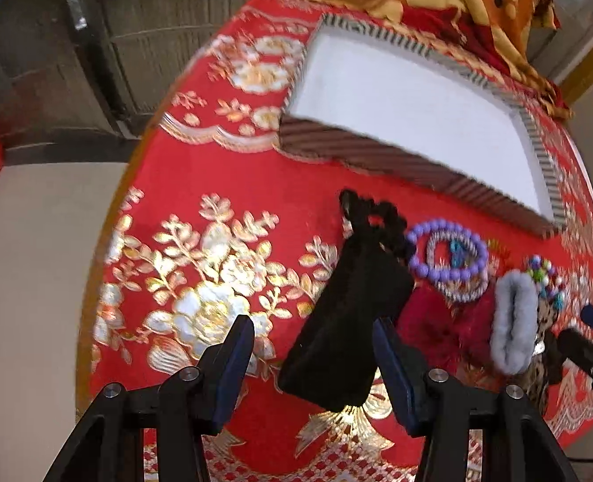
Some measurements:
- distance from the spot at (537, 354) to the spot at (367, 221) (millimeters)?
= 213
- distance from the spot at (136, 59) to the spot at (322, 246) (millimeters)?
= 1101
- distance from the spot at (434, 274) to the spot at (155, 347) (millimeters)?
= 200
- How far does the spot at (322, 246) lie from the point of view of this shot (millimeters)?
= 190
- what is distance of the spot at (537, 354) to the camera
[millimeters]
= 161
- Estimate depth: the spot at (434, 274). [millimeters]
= 179
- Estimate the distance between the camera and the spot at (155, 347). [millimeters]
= 152
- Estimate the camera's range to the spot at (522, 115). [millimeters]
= 280
